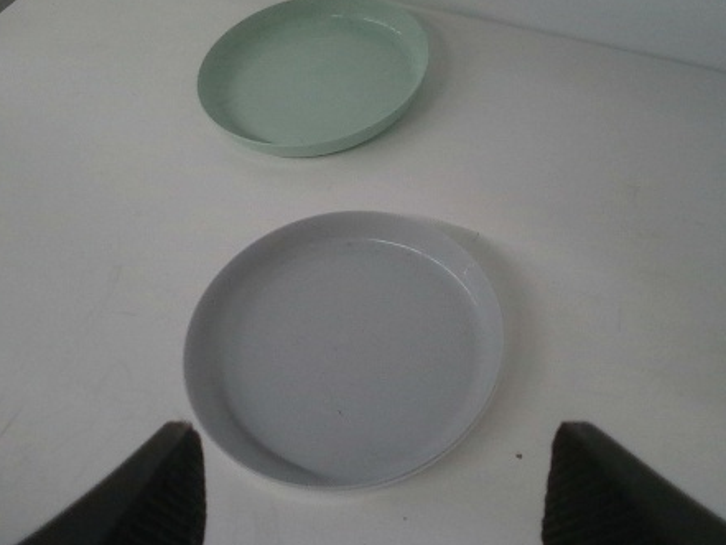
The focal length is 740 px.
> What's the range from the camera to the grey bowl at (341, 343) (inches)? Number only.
17.9
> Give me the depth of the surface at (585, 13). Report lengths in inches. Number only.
23.4
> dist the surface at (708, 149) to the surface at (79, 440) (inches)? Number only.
17.8
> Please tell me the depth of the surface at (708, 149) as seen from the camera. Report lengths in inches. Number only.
20.5
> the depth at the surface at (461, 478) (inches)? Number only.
15.7
